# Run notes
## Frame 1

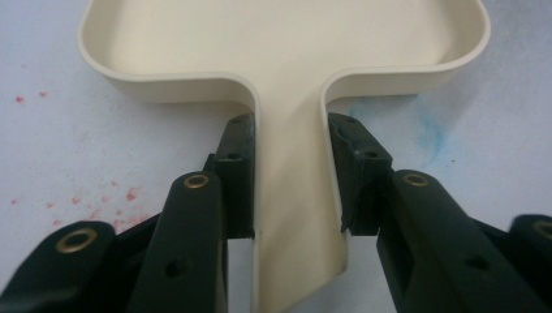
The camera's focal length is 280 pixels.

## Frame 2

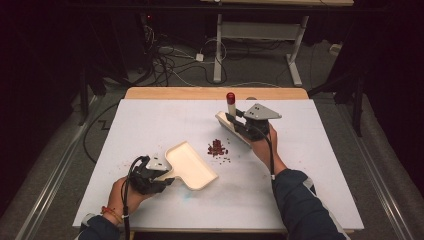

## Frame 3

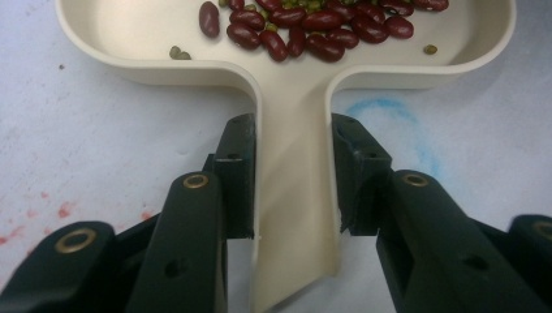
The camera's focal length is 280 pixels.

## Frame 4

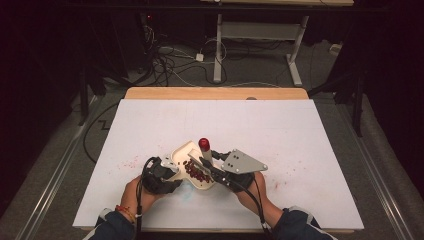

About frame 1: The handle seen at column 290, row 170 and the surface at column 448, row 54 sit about 9 cm from each other.
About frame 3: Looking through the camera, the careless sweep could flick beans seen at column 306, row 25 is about 12 cm away.
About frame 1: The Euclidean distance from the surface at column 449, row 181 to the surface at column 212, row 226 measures 12 cm.
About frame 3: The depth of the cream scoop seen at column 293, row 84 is 11 cm.
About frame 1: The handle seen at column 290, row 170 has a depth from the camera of 11 cm.
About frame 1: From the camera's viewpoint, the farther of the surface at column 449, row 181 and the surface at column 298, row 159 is the surface at column 449, row 181.
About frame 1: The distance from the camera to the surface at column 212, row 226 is 6 cm.
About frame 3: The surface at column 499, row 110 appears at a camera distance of 12 cm.
